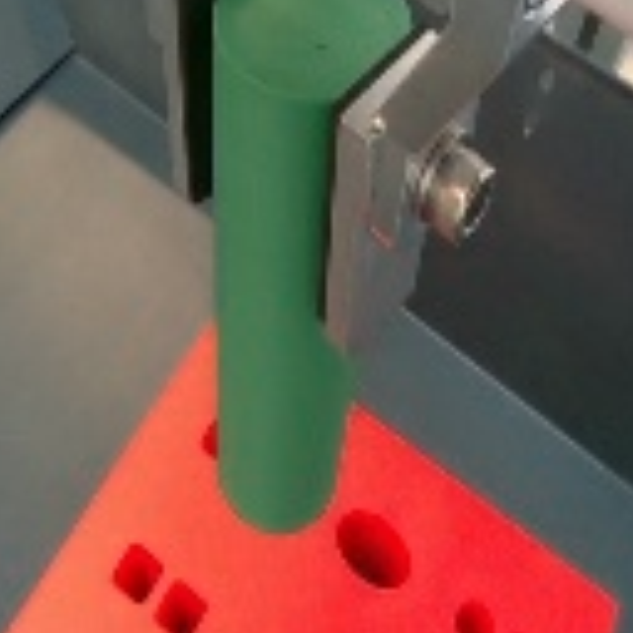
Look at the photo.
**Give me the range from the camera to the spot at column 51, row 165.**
Estimated at 0.515 m.

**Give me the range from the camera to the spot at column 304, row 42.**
Estimated at 0.129 m.

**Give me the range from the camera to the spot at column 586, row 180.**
Estimated at 0.410 m.

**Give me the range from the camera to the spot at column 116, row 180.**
Estimated at 0.515 m.

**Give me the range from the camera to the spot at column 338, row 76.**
Estimated at 0.125 m.

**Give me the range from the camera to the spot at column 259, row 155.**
Estimated at 0.130 m.

